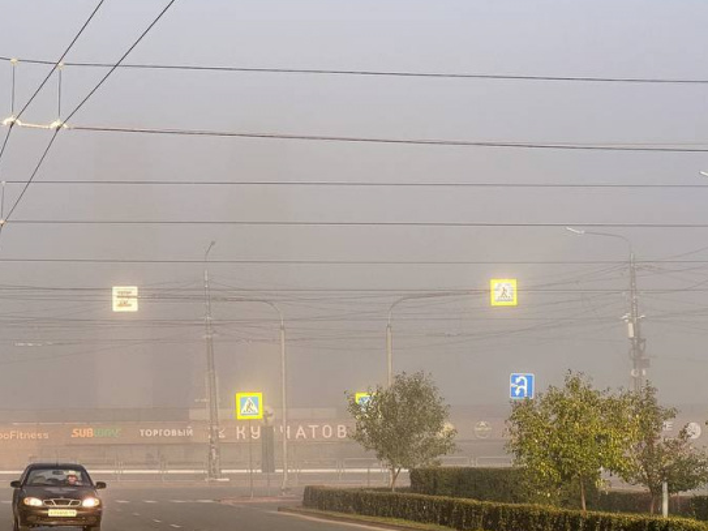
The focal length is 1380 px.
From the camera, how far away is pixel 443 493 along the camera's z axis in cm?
4543

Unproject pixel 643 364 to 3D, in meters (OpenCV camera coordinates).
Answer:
(11.44, 3.92, 55.34)

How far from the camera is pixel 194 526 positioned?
37.4 metres

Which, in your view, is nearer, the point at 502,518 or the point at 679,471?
the point at 502,518

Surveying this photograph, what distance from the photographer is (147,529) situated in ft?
118

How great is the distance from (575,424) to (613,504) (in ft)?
36.9

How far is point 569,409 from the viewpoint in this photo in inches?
1292

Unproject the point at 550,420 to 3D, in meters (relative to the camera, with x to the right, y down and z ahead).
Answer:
(4.71, 3.72, 33.43)

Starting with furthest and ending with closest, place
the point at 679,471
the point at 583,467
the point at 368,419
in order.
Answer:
the point at 368,419 > the point at 679,471 > the point at 583,467

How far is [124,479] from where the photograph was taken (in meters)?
78.9

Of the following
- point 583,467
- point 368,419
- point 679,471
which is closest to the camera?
point 583,467

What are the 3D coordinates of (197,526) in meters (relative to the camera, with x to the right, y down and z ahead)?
(-4.26, 7.10, 37.38)

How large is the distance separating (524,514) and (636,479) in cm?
698

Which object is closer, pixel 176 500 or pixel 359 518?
pixel 359 518

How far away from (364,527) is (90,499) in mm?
9118

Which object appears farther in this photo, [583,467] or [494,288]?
[494,288]

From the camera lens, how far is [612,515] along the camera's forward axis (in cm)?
2770

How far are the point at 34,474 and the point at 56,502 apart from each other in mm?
2180

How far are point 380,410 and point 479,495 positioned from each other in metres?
5.29

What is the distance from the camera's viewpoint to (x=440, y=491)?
45.3 m

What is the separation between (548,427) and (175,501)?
25.9 m

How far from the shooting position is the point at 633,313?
56619mm

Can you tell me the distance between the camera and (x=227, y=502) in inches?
2143
